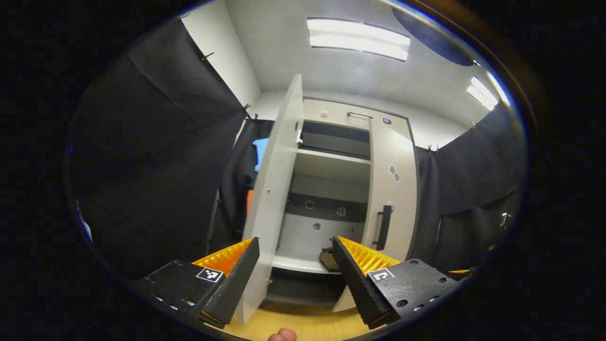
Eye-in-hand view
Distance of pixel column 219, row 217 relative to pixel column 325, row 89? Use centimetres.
243.9cm

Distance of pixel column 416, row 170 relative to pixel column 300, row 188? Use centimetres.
56.4cm

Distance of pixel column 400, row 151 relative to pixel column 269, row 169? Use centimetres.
48.3cm

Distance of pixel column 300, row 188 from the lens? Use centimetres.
78.8cm

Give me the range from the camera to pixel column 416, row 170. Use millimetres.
465mm

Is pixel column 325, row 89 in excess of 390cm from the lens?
no

